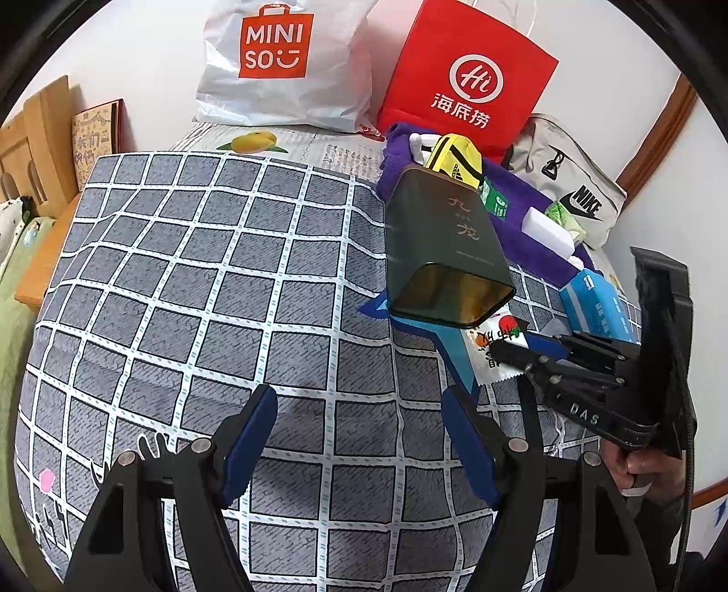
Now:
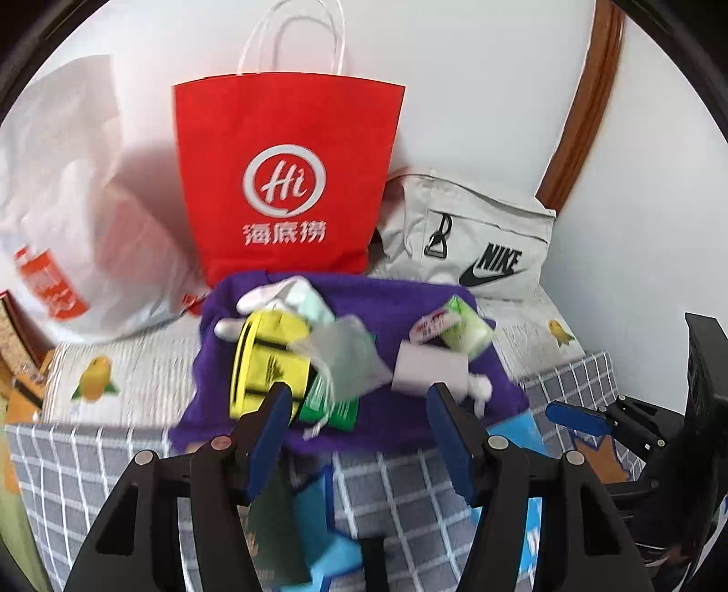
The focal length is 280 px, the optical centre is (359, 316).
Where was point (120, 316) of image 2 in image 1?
[318, 101]
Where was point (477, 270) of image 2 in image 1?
[572, 199]
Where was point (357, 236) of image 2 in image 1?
[504, 138]
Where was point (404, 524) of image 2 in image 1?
[539, 323]
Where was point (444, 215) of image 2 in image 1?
[558, 152]
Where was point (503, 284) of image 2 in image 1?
[585, 223]
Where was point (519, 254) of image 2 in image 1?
[599, 205]
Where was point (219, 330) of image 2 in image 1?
[413, 138]
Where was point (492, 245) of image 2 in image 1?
[584, 187]
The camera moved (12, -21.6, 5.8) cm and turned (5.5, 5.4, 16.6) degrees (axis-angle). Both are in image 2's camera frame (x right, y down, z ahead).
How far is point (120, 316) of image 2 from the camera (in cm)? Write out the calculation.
Match in image 1: (318, 101)
Lens distortion: too large to triangulate
Depth by eye ~ 23.0 cm
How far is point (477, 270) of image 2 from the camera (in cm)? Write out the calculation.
Match in image 1: (572, 199)
Lens distortion: too large to triangulate
Depth by eye ~ 38.2 cm
